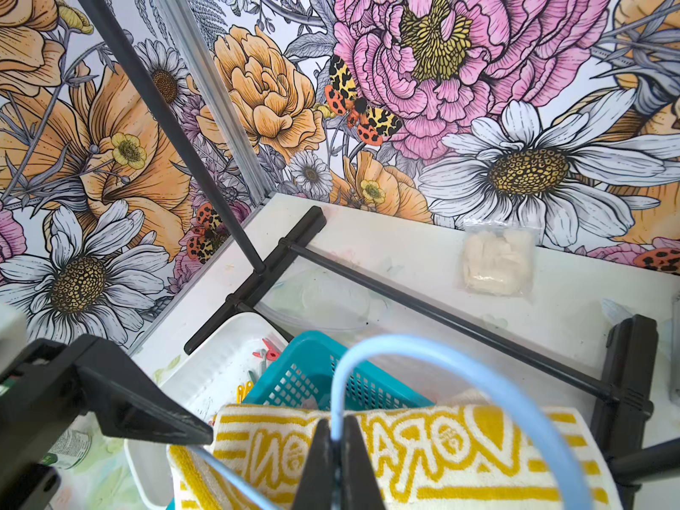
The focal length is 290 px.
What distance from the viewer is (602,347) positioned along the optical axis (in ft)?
1.29

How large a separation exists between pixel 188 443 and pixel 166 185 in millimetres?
586

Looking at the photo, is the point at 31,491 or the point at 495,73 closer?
the point at 31,491

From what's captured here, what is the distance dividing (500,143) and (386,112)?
0.617 ft

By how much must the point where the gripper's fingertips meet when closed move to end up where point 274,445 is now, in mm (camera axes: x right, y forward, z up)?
(-67, 198, -132)

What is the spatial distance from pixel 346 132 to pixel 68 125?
469 millimetres

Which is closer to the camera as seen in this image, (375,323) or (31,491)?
(31,491)

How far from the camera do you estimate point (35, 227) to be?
1.493ft

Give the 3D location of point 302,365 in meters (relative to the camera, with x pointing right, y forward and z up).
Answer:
(-0.052, 0.385, -0.141)

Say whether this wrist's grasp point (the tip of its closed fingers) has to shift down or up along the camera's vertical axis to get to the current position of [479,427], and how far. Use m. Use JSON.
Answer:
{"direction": "down", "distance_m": 0.087}

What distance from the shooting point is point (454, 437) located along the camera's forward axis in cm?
24.9

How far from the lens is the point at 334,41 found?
0.47 metres

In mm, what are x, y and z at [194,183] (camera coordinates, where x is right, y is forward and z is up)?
(-343, 670, 154)

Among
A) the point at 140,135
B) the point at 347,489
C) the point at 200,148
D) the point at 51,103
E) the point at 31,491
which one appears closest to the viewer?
the point at 347,489

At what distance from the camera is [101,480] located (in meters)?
0.42

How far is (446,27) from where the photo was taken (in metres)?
0.38

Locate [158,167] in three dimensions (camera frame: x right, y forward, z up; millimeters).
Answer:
(-380, 597, 169)

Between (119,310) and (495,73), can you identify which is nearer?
(495,73)

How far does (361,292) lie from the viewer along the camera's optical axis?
532 mm

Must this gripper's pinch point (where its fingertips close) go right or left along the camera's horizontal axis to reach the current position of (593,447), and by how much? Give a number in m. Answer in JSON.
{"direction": "right", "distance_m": 0.194}

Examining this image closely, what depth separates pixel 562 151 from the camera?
41.0cm

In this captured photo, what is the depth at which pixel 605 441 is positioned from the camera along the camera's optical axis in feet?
1.01

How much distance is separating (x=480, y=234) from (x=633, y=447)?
0.32 m

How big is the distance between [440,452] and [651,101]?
1.396ft

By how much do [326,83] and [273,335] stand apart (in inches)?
16.67

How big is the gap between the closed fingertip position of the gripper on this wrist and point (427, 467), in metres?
0.20

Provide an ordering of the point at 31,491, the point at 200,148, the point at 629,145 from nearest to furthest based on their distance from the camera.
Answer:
the point at 31,491 < the point at 629,145 < the point at 200,148
